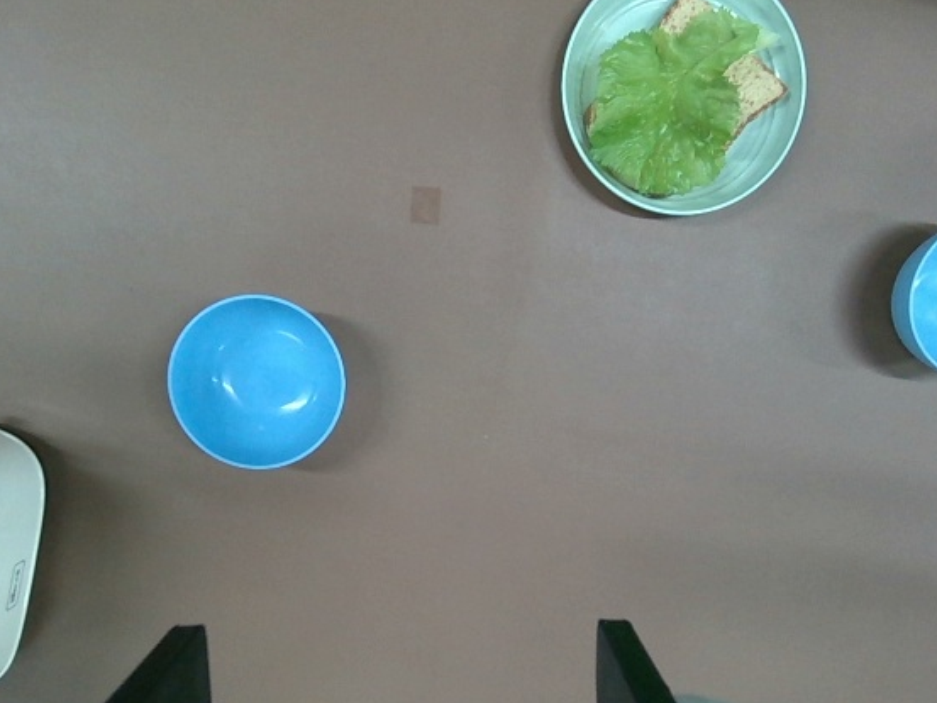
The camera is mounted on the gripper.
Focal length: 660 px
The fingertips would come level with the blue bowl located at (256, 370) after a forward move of fifteen inches.
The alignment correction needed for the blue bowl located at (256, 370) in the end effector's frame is six inches to the left and two inches up.
